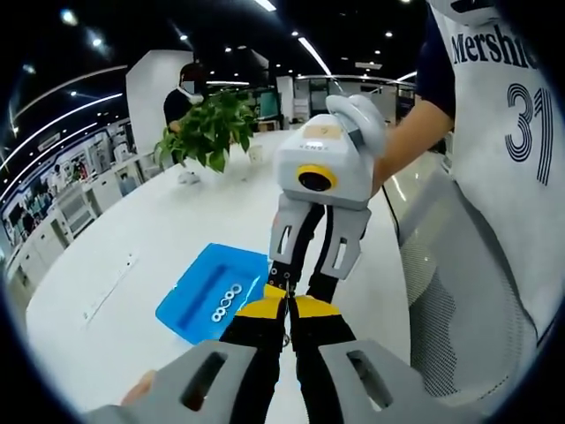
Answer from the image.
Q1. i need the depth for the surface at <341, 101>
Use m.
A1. 0.119

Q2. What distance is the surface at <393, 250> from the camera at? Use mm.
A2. 326

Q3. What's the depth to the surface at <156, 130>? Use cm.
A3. 239.8

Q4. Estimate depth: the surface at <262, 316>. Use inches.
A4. 3.3

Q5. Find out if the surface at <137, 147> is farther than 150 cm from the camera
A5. Yes

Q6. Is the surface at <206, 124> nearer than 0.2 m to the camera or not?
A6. No

